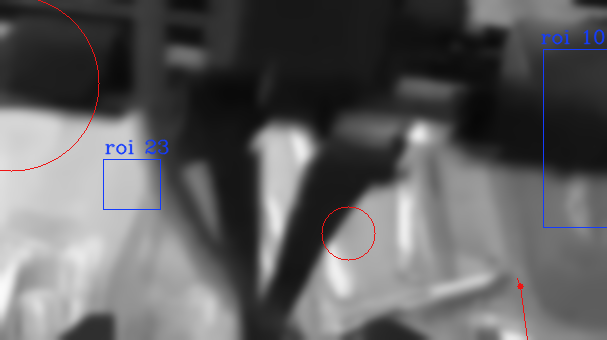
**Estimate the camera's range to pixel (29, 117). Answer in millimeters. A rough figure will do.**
Approximately 520 mm.

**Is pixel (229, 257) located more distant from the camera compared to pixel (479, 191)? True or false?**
False.

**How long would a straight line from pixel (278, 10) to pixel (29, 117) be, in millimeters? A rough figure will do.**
Approximately 369 mm.

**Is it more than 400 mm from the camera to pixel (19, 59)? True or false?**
False.

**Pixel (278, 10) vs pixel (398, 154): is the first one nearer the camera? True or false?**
True.

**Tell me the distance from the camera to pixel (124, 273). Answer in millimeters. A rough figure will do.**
Approximately 421 mm.

